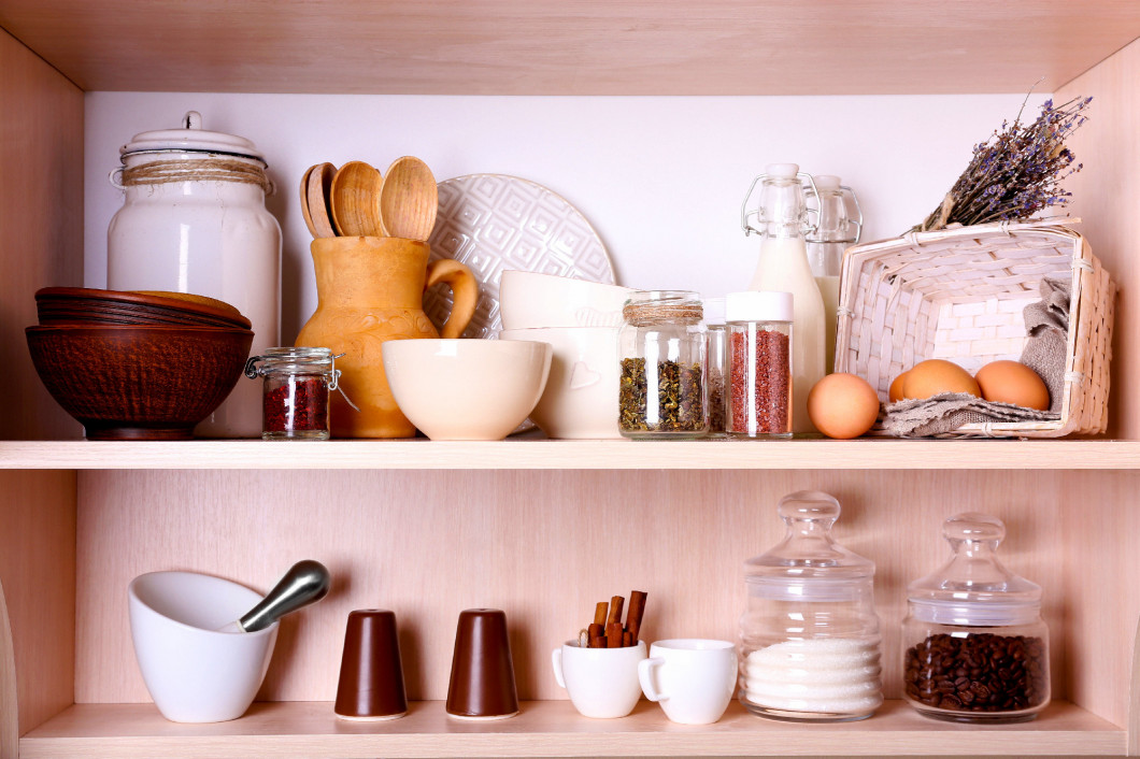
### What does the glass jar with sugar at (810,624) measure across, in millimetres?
102 millimetres.

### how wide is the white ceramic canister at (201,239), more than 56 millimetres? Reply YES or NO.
YES.

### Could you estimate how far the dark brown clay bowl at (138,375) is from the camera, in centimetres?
98.5 centimetres.

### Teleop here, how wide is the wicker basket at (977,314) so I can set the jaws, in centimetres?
20.0 centimetres.

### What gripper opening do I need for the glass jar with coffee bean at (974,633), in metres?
0.104 metres.

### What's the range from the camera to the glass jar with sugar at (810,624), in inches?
44.2 inches.

